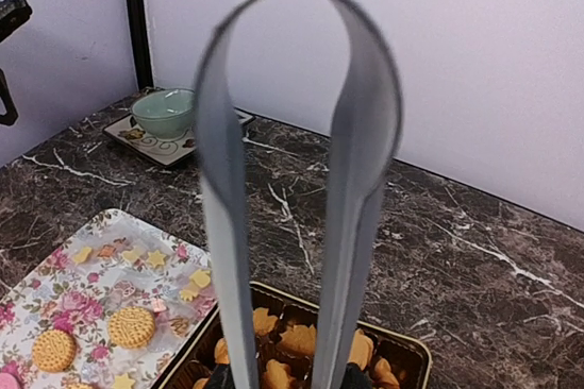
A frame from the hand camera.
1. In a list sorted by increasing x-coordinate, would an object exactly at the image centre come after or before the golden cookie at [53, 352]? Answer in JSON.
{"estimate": "after"}
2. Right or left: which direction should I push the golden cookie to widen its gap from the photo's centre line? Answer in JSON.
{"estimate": "left"}
